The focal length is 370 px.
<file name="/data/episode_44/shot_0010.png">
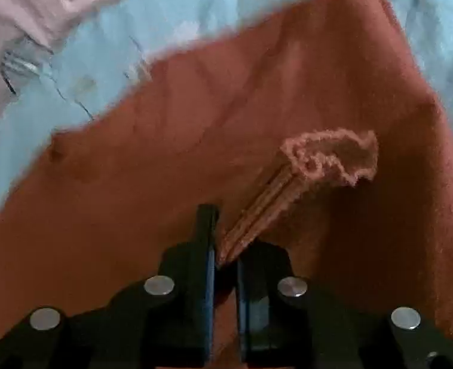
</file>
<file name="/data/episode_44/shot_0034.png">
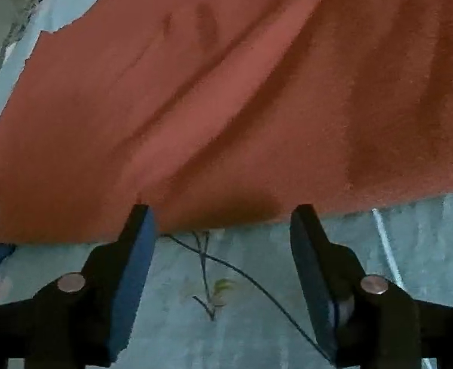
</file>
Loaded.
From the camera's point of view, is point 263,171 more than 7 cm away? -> Yes
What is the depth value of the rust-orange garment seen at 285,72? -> Around 18.9 cm.
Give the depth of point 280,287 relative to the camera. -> 14.7 cm.
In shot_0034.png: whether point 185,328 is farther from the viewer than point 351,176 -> Yes
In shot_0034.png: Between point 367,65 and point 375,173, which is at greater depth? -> Point 367,65, by depth.
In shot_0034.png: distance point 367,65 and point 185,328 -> Looks like 15.0 cm.
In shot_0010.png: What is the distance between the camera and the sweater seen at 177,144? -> Roughly 21.9 cm from the viewpoint.
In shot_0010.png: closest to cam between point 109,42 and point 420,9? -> Going with point 420,9.
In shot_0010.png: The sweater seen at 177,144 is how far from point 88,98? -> 18.9 cm
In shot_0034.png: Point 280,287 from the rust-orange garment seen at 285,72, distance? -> ~11.1 cm
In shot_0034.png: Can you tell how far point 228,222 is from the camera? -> 17.5 cm or so.
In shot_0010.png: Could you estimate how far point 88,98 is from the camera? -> Close to 35.6 cm.
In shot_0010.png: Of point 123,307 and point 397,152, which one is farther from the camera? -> Point 397,152 is the more distant one.
